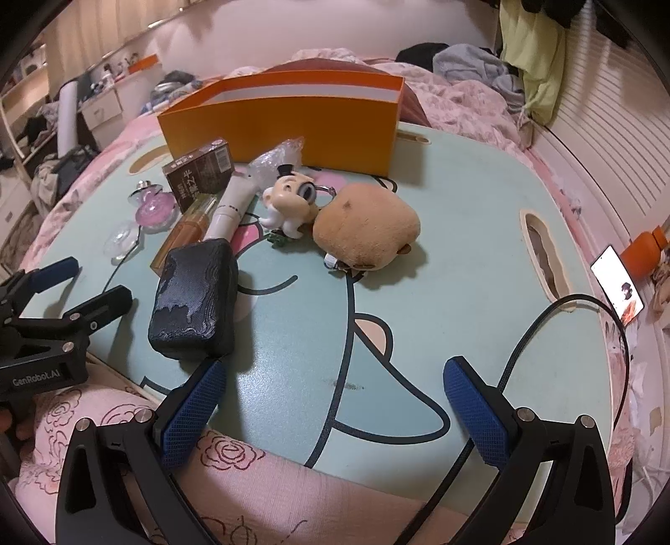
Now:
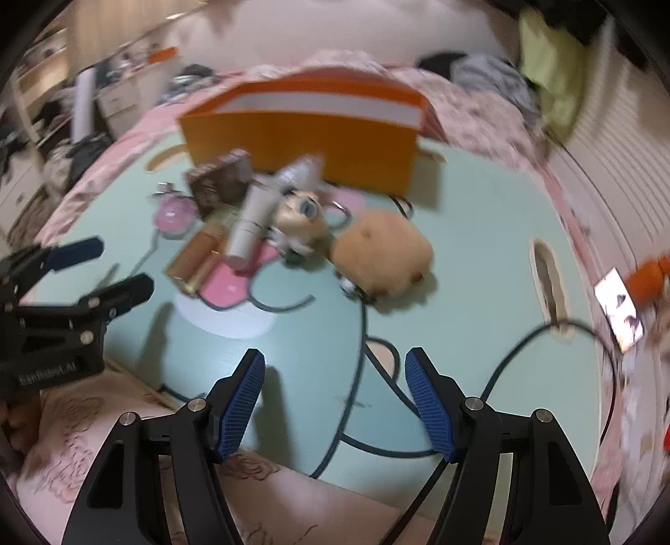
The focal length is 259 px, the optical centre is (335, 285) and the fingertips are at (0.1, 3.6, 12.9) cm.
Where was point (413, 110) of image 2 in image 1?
[393, 91]
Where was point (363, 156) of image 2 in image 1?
[344, 136]
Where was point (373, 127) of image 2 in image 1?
[353, 104]
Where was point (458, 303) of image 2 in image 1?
[451, 276]
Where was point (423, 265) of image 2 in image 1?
[410, 234]
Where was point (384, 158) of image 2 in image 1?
[365, 136]
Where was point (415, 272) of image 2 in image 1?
[401, 242]
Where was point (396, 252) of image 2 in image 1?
[379, 222]
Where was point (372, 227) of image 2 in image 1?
[352, 196]
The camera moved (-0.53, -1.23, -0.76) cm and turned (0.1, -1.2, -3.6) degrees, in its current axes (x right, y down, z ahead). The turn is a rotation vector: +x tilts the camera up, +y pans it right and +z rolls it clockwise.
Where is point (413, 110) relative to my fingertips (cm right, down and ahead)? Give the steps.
Match in image 1: (393, 91)
Lens distortion: too large to triangulate
Depth by eye ~ 22.7 cm
Right of the camera ~ 8.5 cm
Down from the camera ~ -19.2 cm
From the fingertips = (right, down, depth) - fingertips = (8.5, -19.2, 22.7) - (0.1, 3.6, 12.9) = (8.4, -22.8, 9.8) cm
Between the fingers? no
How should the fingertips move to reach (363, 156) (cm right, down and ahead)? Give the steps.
Match in image 1: (344, 136)
Lens distortion: too large to triangulate
Depth by eye ~ 17.9 cm
Right of the camera ~ 2.2 cm
Down from the camera ~ -9.8 cm
From the fingertips = (right, down, depth) - fingertips = (2.2, -9.8, 17.9) - (0.1, 3.6, 12.9) = (2.1, -13.4, 5.0) cm
Between the fingers? no
